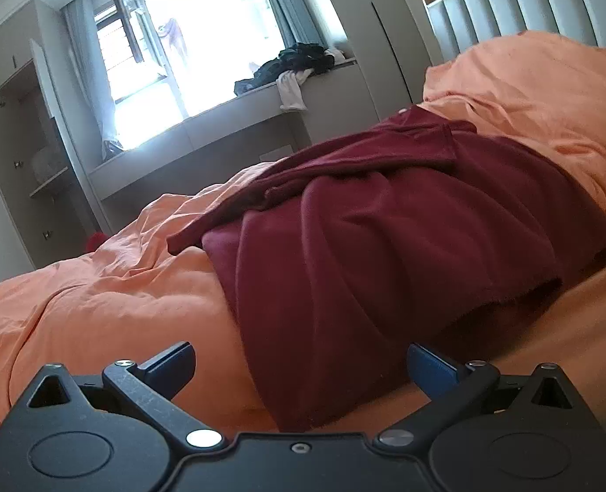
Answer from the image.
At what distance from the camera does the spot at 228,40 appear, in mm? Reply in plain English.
Approximately 2375 millimeters.
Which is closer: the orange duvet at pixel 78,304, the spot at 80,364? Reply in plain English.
The spot at 80,364 is closer.
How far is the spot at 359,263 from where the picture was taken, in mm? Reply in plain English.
The camera is 194 millimeters from the spot at 359,263.
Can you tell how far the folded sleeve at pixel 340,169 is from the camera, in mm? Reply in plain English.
That's 271 millimeters.
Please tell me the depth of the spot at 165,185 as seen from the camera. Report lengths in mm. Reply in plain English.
Approximately 2295 millimeters.
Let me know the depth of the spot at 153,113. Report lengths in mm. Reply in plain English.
I'd estimate 2303 millimeters.
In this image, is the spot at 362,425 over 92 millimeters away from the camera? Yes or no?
Yes
